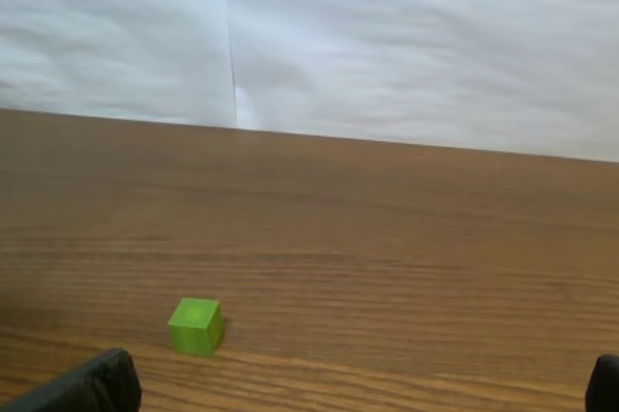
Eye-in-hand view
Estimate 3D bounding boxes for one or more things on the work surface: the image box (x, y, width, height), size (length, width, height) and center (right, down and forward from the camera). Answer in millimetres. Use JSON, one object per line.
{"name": "green cube", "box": [168, 298, 56, 57], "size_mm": [30, 27, 23], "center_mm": [-76, 84, 326]}

